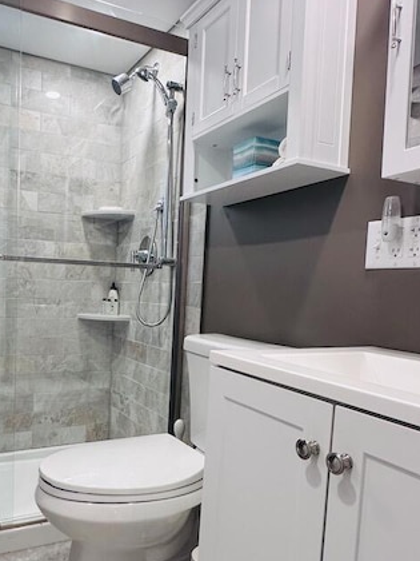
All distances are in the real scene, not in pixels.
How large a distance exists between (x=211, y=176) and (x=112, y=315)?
3.37ft

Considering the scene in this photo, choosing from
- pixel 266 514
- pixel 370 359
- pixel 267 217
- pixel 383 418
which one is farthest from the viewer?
pixel 267 217

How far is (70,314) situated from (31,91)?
1.10 m

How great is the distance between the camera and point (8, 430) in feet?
6.83

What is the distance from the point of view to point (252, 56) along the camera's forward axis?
146cm

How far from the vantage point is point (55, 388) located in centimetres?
234

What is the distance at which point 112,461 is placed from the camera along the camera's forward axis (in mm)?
1333

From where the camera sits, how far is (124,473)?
49.9 inches

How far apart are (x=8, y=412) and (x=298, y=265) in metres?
1.53

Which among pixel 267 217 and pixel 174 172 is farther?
pixel 174 172

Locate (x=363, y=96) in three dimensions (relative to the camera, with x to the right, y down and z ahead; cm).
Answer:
(38, -47, 135)

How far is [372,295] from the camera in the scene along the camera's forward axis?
129 cm

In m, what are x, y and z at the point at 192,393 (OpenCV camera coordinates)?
(-0.07, 0.39, 1.57)

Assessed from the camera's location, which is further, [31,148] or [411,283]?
[31,148]

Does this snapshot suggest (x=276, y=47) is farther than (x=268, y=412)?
Yes

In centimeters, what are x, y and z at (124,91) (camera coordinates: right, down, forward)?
(-45, -94, 239)

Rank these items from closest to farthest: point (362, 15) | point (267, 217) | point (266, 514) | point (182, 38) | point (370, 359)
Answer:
point (266, 514), point (370, 359), point (362, 15), point (267, 217), point (182, 38)

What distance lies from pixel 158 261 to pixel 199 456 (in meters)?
1.01

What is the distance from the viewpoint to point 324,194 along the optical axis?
145 centimetres

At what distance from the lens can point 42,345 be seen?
2296 mm

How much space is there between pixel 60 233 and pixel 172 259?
0.65 metres

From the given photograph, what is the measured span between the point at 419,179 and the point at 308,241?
39 centimetres

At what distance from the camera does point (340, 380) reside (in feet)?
2.50
